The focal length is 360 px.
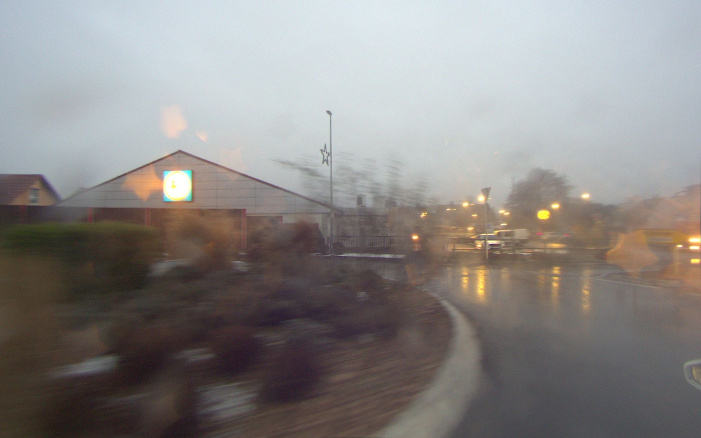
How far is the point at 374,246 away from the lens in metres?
4.90

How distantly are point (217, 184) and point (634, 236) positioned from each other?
88.8 feet

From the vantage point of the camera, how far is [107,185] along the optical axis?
99.0 ft

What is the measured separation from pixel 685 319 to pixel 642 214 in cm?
3357

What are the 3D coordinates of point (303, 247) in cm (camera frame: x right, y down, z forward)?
(-118, 59, 857)

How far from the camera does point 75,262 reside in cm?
462

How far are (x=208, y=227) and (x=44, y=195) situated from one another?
62.8 meters

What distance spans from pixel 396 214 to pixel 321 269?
141 inches

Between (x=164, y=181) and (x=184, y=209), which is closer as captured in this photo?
(x=184, y=209)

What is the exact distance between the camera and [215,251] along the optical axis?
270 inches

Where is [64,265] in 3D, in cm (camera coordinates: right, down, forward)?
(-364, 53, 454)

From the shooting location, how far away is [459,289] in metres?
8.71

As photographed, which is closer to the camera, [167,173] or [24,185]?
[167,173]

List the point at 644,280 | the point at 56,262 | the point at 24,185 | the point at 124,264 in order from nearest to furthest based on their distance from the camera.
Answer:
the point at 56,262
the point at 124,264
the point at 644,280
the point at 24,185

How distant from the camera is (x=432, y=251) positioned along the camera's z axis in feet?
16.9

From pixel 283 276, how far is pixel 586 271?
1124 centimetres

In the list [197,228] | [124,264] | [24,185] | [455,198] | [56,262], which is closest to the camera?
[455,198]

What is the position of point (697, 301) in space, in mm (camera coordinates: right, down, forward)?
(11229, 2497, 11719)

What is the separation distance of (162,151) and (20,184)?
34490 millimetres

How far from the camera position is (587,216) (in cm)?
5369

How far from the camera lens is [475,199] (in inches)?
162

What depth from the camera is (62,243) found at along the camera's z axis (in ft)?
15.0

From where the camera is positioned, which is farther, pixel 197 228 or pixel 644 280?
pixel 644 280
